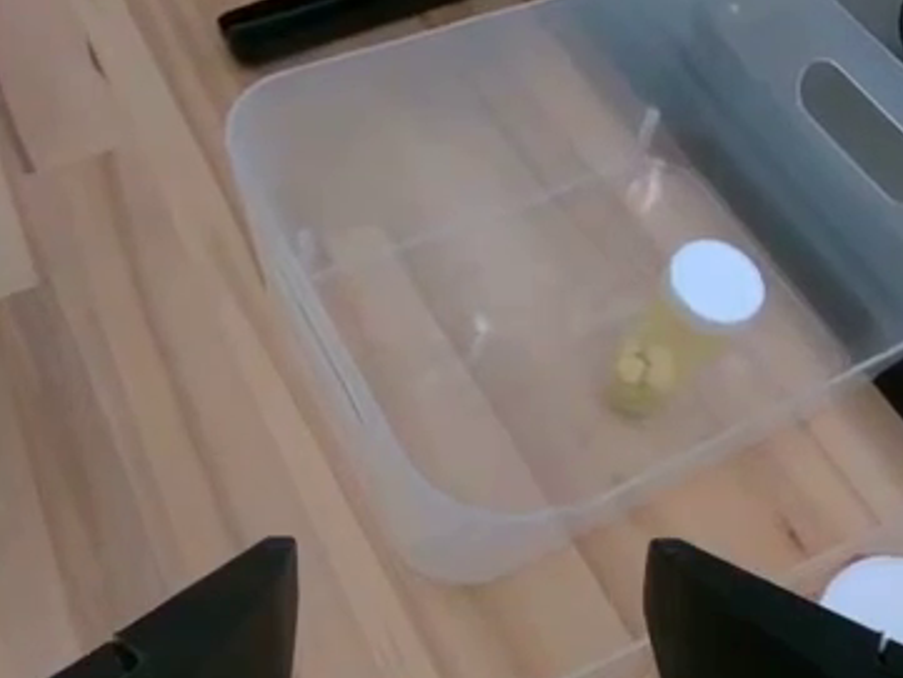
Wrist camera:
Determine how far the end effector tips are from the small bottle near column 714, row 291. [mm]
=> 142
